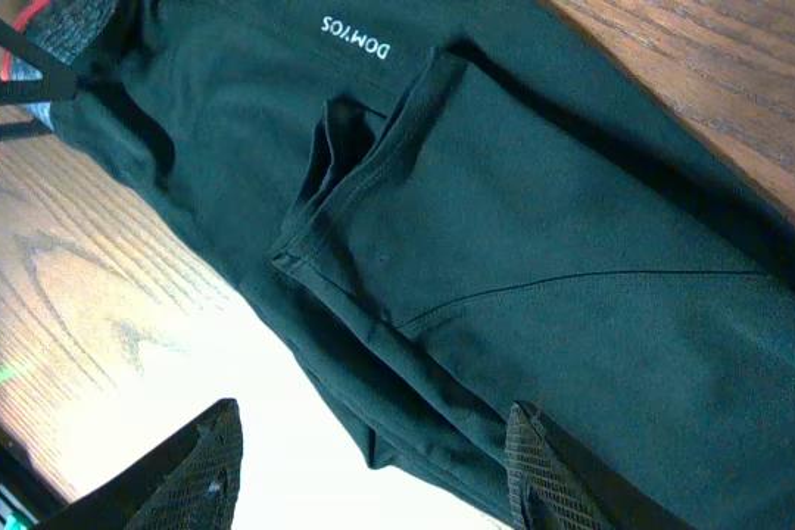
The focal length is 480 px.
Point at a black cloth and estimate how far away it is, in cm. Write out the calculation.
Pixel: (492, 245)
Opposite edges: (339, 418), (634, 87)
Span in pixels = sqrt((634 - 339)^2 + (418 - 87)^2) = 443 px
Actual span ≈ 21.3 cm
Depth = focal length * actual span / span in pixels = 480 * 21.3 / 443 = 23.1 cm
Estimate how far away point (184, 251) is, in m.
0.29
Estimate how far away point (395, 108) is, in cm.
22.3
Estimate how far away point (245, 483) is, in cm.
30.4
